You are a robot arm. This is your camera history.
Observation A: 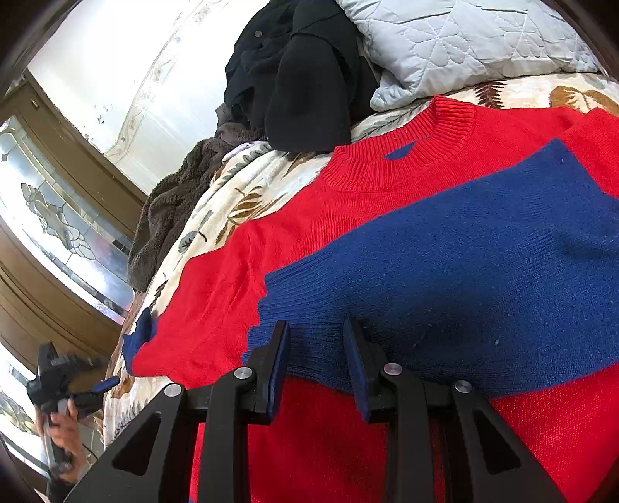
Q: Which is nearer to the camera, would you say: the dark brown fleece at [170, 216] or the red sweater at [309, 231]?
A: the red sweater
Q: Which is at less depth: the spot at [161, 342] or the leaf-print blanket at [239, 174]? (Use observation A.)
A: the spot at [161, 342]
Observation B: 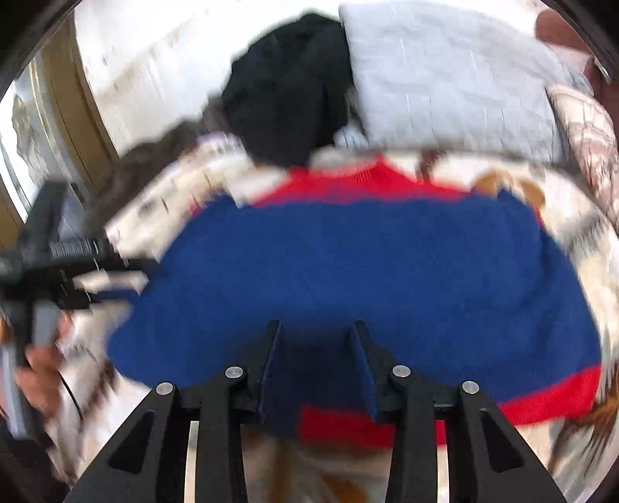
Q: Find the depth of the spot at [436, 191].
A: 220 mm
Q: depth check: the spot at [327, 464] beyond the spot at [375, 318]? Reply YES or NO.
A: NO
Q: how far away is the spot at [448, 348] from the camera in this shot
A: 120 mm
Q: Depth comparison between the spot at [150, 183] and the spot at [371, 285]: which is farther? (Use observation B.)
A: the spot at [150, 183]
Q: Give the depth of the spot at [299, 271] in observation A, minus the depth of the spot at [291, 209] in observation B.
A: -80 mm
